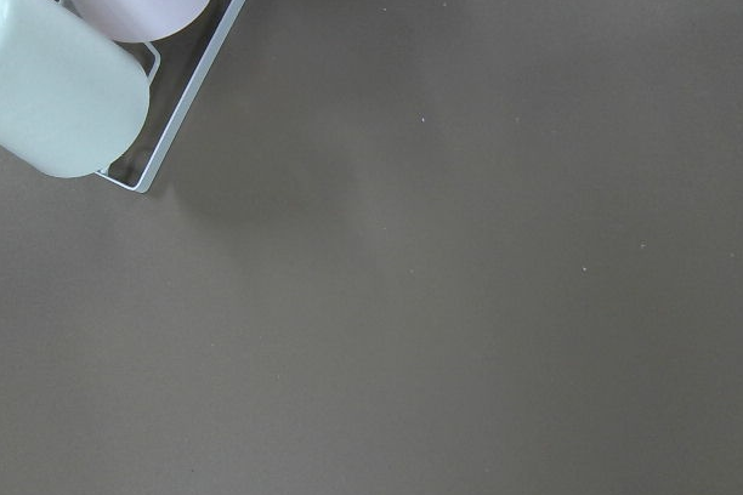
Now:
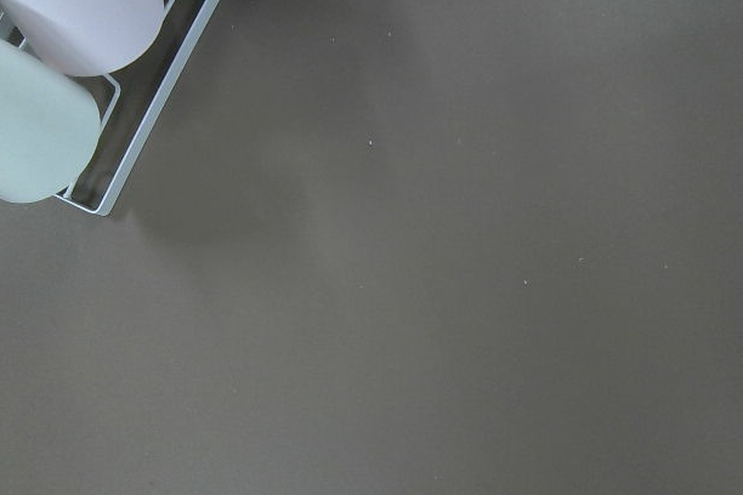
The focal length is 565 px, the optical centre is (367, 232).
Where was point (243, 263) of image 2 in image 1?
[288, 245]
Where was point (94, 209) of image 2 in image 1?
[132, 186]
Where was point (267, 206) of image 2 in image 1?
[314, 185]
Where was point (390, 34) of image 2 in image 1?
[445, 4]
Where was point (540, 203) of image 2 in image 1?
[602, 185]
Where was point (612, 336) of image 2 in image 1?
[674, 326]
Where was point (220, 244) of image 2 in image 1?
[264, 224]
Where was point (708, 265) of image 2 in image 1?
out of view
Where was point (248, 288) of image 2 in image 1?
[293, 270]
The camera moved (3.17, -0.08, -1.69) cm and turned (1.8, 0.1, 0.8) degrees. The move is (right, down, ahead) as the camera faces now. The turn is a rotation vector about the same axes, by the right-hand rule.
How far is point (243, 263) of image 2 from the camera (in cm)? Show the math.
In image 1: (288, 245)
Lens distortion: small
Without the rotation = (288, 245) rotated by (-1.8, -0.1, -0.8) degrees = (287, 264)
Parallax in x = 287 - 243 = 44 px
Pixels from centre = 287 - 367 = -80 px
Depth = (focal length * move right - pixels from centre * move ahead) / parallax = (565 * 3.17 - (-80) * (-1.69)) / 44 = (1791.05 - 135.2) / 44 = 1655.85 / 44 = 37.6 cm
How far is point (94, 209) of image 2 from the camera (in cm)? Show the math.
In image 1: (132, 186)
Lens distortion: small
Without the rotation = (132, 186) rotated by (-1.8, -0.1, -0.8) degrees = (131, 207)
Parallax in x = 131 - 94 = 37 px
Pixels from centre = 131 - 367 = -236 px
Depth = (focal length * move right - pixels from centre * move ahead) / parallax = (565 * 3.17 - (-236) * (-1.69)) / 37 = (1791.05 - 398.84) / 37 = 1392.21 / 37 = 37.6 cm
